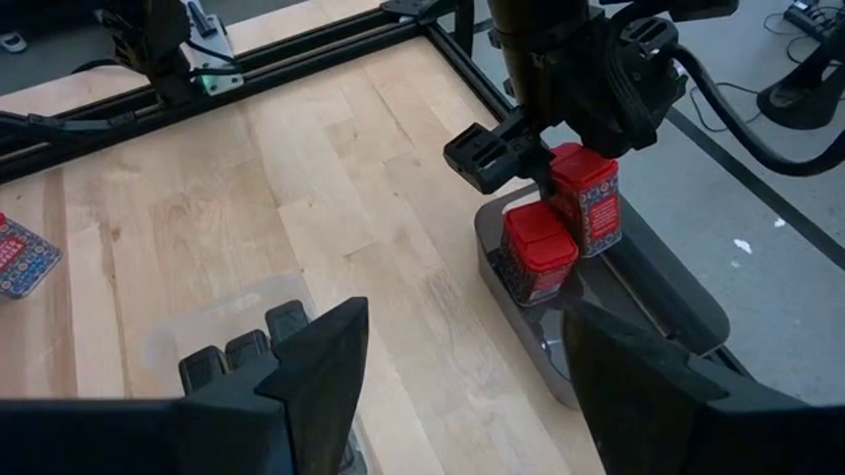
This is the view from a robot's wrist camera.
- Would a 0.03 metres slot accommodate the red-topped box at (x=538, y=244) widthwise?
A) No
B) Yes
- A
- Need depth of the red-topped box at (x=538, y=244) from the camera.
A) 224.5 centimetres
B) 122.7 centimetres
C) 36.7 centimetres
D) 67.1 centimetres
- C
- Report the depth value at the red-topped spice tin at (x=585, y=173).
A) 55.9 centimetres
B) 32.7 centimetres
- B
